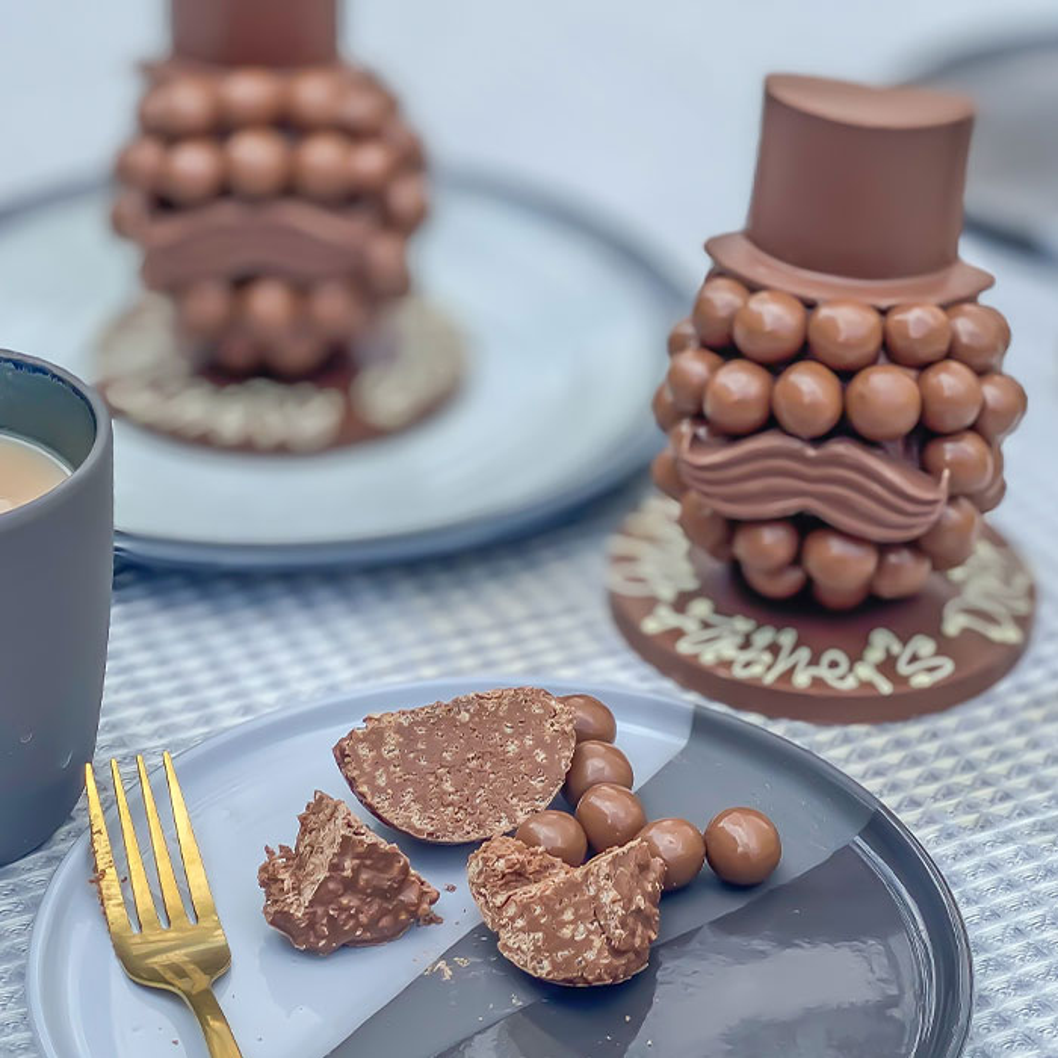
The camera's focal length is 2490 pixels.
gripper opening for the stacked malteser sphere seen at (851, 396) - 0.082m
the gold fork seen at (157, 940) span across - 0.022m
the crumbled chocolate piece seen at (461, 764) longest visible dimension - 0.050m
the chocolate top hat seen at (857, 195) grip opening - 0.062m
